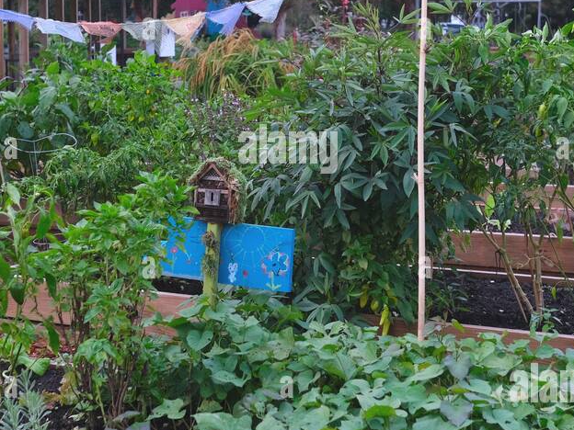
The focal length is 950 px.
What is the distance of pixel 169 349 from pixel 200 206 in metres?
0.77

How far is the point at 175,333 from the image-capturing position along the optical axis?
3.99 metres

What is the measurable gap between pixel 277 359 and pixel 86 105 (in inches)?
131

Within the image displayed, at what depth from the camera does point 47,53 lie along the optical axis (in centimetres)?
748

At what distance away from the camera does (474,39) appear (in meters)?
4.33

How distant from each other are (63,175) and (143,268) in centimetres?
228

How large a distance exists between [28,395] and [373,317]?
1.78m

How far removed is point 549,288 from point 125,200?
3110 mm

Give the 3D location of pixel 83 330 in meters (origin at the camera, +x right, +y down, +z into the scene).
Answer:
(-0.73, 0.42, 3.42)

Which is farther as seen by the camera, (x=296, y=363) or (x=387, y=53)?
(x=387, y=53)

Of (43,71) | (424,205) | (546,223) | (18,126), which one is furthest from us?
(43,71)

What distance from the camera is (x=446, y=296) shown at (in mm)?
4718

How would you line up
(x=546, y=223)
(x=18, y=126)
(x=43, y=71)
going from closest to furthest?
1. (x=546, y=223)
2. (x=18, y=126)
3. (x=43, y=71)

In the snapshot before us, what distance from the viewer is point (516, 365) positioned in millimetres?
3280

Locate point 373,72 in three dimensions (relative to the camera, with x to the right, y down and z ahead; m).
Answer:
(0.40, -0.67, 4.39)

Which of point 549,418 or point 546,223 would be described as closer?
point 549,418

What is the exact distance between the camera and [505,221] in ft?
15.1

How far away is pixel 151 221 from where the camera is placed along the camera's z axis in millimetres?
3305

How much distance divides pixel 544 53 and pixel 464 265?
6.89 ft

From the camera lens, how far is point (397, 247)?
439 centimetres

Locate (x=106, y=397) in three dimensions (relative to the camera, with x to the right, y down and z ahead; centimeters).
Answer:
(-65, 66, 343)

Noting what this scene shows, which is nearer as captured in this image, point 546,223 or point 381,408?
point 381,408

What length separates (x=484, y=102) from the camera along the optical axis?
4.39 metres
